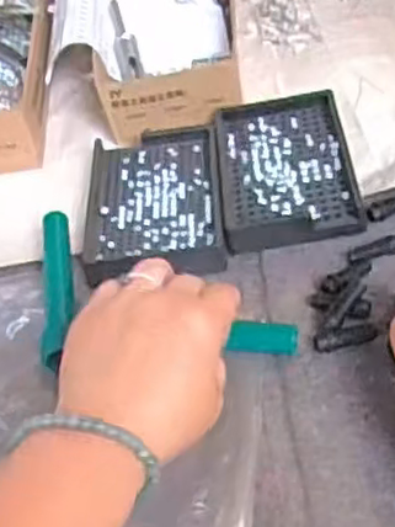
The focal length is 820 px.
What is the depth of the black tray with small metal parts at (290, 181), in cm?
57.4
